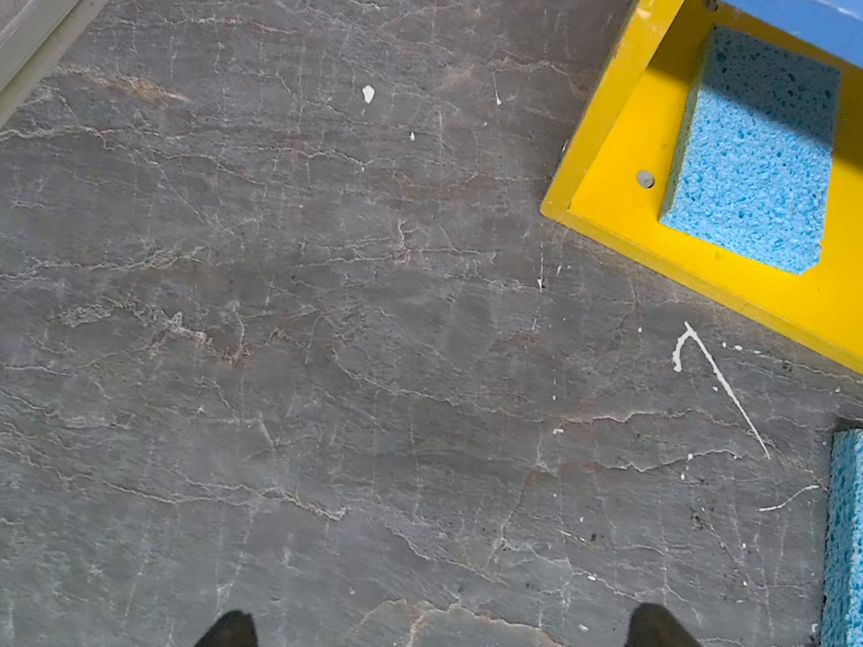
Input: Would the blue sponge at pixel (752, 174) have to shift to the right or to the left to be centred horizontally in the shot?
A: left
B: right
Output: A
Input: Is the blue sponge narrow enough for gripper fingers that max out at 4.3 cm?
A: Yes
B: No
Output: B
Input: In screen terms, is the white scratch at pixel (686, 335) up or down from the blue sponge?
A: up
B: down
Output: B
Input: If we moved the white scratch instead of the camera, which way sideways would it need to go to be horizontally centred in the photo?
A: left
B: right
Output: A
